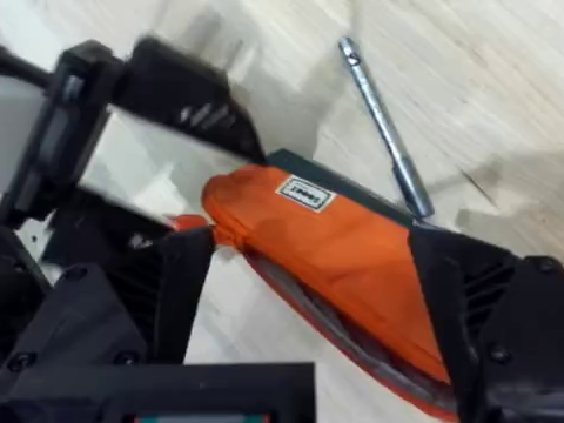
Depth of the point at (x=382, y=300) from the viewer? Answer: ~218 millimetres
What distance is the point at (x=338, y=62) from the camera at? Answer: ~319 millimetres
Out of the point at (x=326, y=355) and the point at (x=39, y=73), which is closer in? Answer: the point at (x=39, y=73)
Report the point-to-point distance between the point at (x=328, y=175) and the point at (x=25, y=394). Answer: ~244 millimetres
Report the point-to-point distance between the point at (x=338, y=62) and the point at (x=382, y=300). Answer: ~187 millimetres
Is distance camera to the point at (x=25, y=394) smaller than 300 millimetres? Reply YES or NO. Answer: YES
